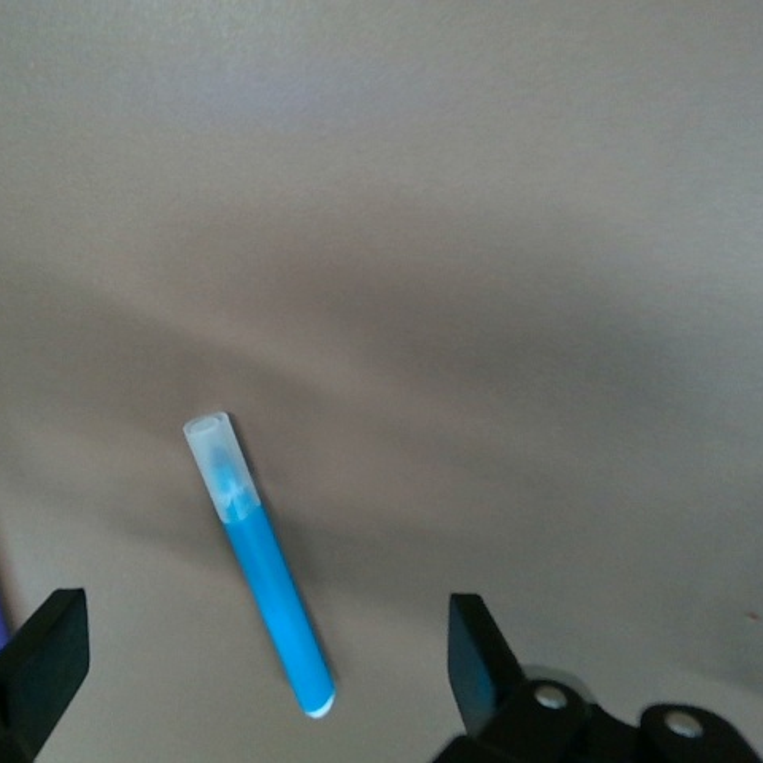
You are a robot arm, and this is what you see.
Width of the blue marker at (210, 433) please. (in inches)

~0.5 in

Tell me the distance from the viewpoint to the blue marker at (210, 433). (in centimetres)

~20.1 cm

